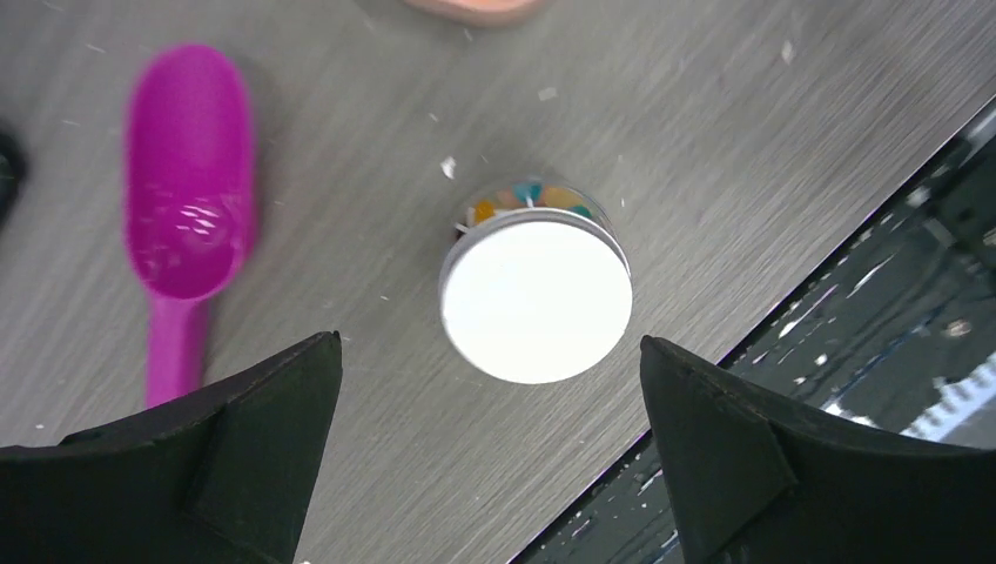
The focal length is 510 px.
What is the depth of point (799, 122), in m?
0.267
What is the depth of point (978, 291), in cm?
28.0
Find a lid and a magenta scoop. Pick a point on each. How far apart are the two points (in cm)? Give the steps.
Lid: pixel (537, 287), depth: about 21.2 cm
Magenta scoop: pixel (192, 159), depth: about 25.5 cm
Difference in the image plane: about 18.3 cm
Depth difference = 25.5 - 21.2 = 4.3 cm
Total distance = sqrt(difference in the image plane^2 + depth difference^2) = sqrt(18.3^2 + 4.3^2) = 18.8 cm
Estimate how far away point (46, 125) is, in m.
0.277
